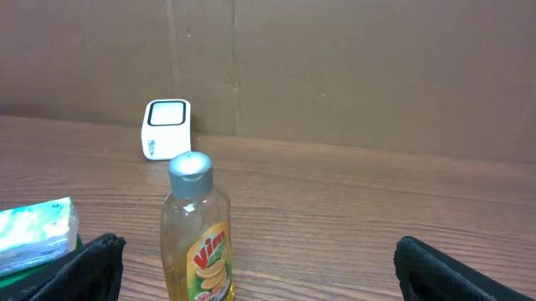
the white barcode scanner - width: 8.8 centimeters
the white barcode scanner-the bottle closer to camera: the bottle
